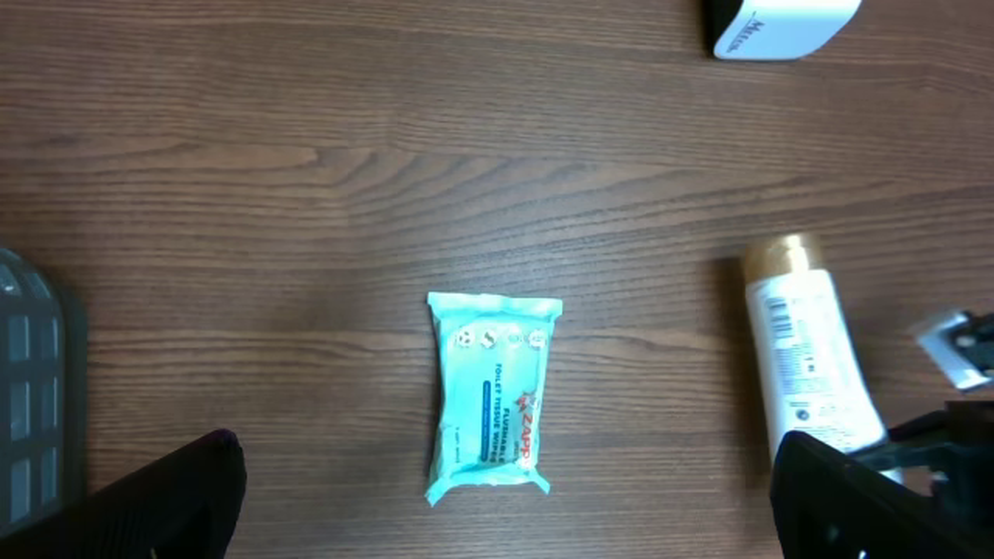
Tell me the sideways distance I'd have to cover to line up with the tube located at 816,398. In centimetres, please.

For the tube located at 816,398: 19.4 centimetres right.

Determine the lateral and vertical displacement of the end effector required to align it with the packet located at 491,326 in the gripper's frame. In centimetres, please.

It's 0.5 centimetres left and 9.4 centimetres down in the gripper's frame.

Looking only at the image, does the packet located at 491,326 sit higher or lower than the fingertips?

In the image, the packet located at 491,326 appears higher than the fingertips.

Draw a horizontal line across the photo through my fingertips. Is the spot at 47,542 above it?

No.

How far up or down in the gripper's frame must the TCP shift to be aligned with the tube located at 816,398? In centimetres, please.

The up/down move of the end effector in its own frame that lines it up with the tube located at 816,398 is 12.7 centimetres down.

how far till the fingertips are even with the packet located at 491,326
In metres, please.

0.204 metres more.

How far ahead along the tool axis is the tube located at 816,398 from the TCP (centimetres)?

Approximately 17.3 centimetres.

